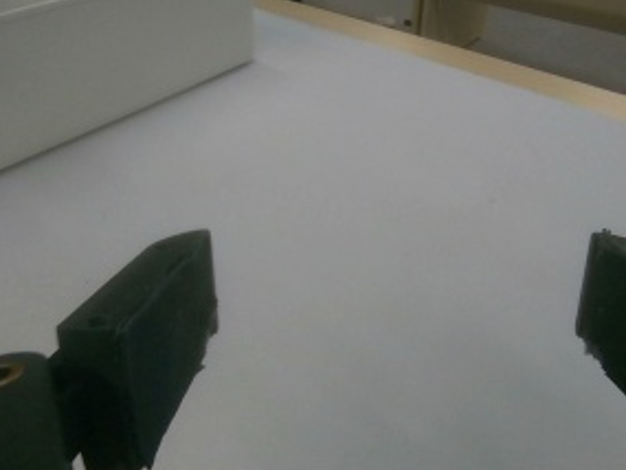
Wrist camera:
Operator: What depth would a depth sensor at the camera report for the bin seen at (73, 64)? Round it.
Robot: 13 inches.
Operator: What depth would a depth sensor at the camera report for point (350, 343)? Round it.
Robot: 9 inches.
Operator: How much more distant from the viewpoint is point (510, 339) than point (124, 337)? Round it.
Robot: 6 inches.
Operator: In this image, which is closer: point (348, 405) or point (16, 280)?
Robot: Point (348, 405).
